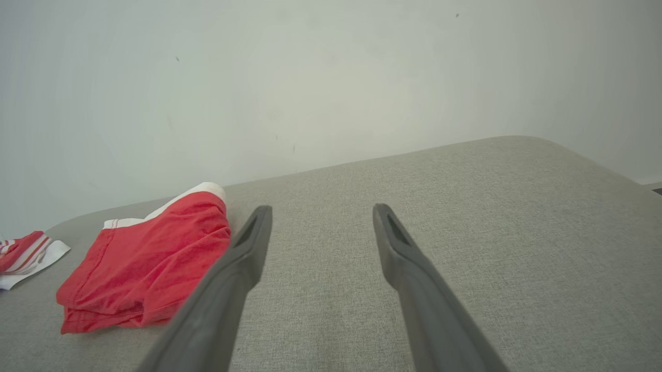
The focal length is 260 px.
The distance from the camera to the spot at pixel (175, 128) is 0.604 metres.
In camera coordinates, the spot at pixel (312, 167) has a depth of 0.640 metres.
Measured from the camera, the spot at pixel (463, 167) is 0.366 metres away.
Of the spot at pixel (59, 123) and the spot at pixel (225, 239), the camera is farther from the spot at pixel (59, 123).
